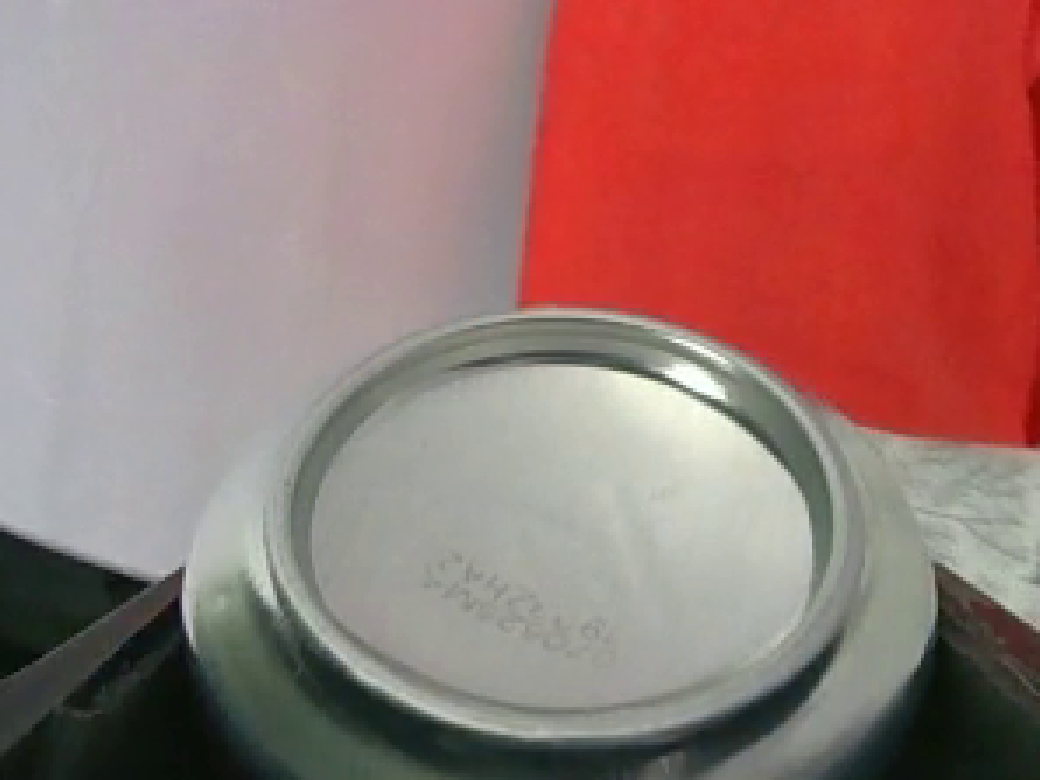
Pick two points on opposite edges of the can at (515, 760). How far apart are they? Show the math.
Actual span ~ 5.2 cm
Edge pixels: (229, 760), (891, 760)
Span in pixels = 891 - 229 = 662 px
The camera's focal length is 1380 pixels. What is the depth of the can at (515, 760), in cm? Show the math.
Distance = focal length * actual span / span in pixels = 1380 * 5.2 / 662 = 10.8 cm
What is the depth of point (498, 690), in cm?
10.3
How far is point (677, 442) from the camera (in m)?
0.124
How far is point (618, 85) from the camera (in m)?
0.716
